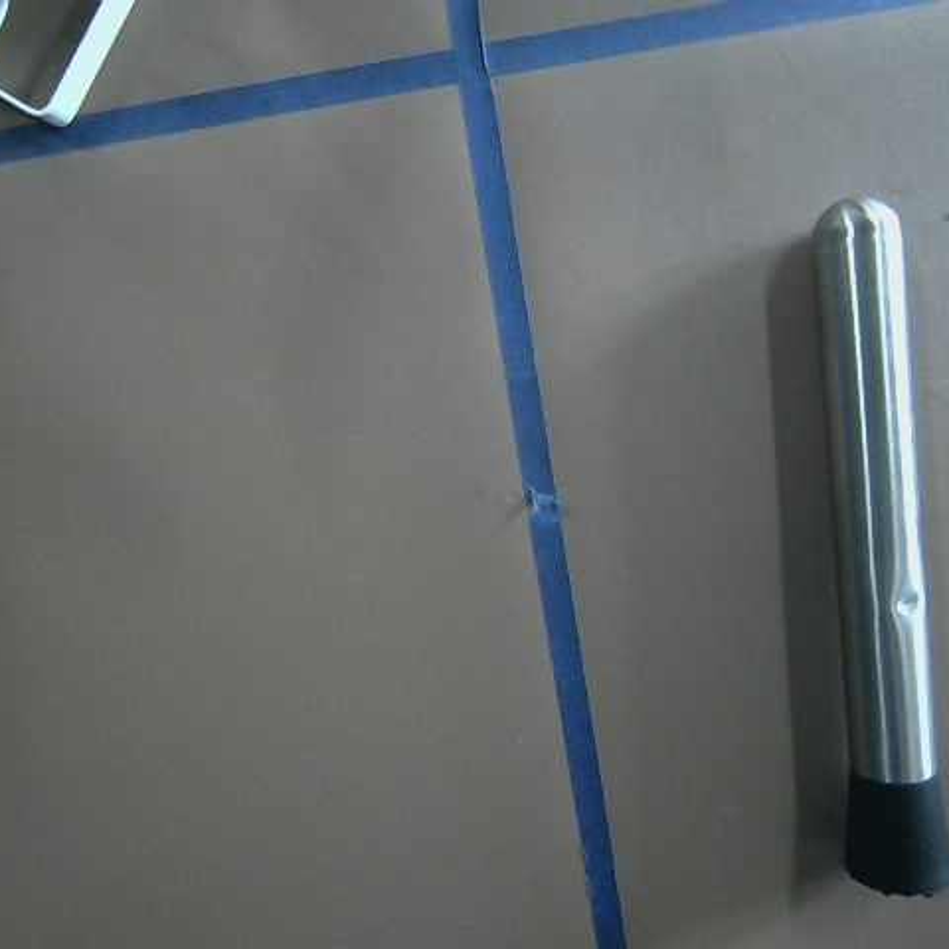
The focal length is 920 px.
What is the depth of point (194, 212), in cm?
27.6
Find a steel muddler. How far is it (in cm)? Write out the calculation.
Pixel: (884, 536)
Edges: (846, 200), (901, 893)
Apparent size = √((901 - 846)² + (893 - 200)²) = 695 px
Actual size ≈ 20.7 cm
Distance from the camera = focal length · actual size / apparent size = 920 · 20.7 / 695 = 27.4 cm
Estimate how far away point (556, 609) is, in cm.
29.2
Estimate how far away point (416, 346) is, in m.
0.28
